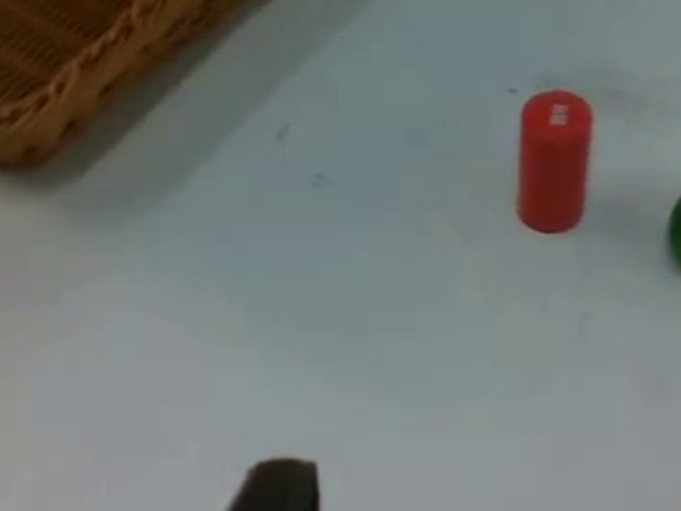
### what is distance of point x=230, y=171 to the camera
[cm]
Maybe 53.5 centimeters.

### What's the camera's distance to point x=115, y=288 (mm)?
497 millimeters from the camera.

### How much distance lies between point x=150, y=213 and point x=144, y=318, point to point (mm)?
59 millimeters or so.

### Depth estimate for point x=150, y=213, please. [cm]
The depth is 52.3 centimeters.

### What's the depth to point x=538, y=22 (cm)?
About 58.6 centimeters from the camera.

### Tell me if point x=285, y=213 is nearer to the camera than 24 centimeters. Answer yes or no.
No

